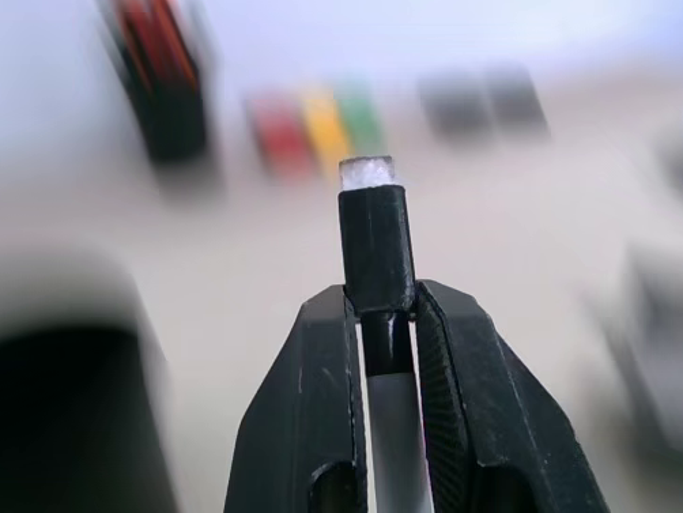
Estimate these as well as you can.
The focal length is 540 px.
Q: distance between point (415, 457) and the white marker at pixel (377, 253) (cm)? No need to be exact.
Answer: roughly 4cm
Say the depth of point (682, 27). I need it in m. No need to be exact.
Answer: Estimated at 0.82m.
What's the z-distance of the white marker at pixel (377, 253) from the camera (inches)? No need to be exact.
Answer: About 4in from the camera.
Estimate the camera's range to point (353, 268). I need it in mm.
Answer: The camera is 103mm from point (353, 268).
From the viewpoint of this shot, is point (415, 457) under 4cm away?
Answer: No
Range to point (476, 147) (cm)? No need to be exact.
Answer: Its depth is about 54cm.
